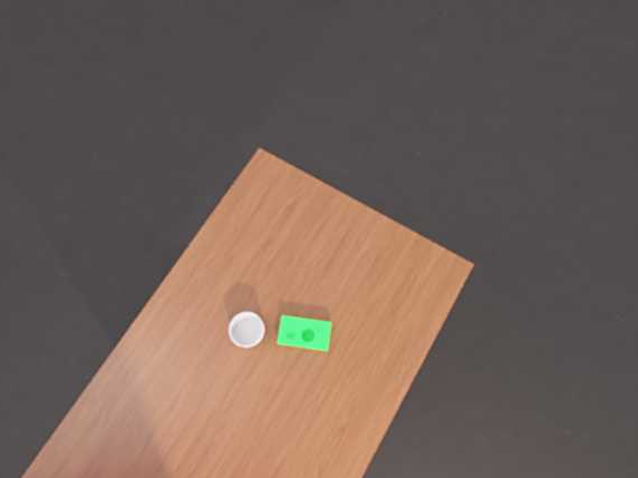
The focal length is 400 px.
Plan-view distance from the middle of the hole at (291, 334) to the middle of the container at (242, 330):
8.2 cm
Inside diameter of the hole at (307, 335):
2.6 cm
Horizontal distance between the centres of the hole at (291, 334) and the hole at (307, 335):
3.1 cm
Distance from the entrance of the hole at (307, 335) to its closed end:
1.2 cm
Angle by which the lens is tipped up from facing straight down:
19°
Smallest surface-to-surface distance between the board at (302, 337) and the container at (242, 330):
2.8 cm
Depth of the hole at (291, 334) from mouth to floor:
0.5 cm
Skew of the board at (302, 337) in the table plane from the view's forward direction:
78°
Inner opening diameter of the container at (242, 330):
5.9 cm
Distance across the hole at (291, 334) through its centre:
1.6 cm
